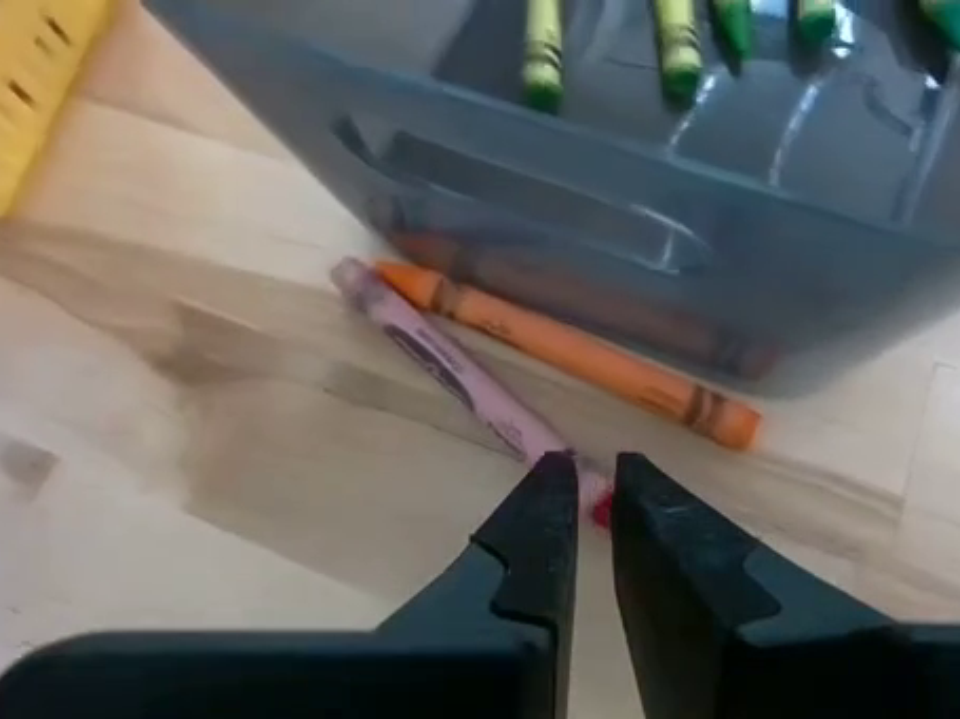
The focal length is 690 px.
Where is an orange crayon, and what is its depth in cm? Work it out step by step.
Location: (674, 397)
Opposite edges: (381, 264), (753, 433)
Apparent span = √((753 - 381)² + (433 - 264)²) = 409 px
Actual span ≈ 9.2 cm
Depth = focal length × actual span / apparent span = 690 × 9.2 / 409 = 15.5 cm
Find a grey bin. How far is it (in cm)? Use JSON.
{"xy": [747, 230], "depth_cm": 7.9}
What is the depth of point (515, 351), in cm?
15.7
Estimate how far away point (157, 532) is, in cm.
15.2
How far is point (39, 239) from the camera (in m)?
0.182
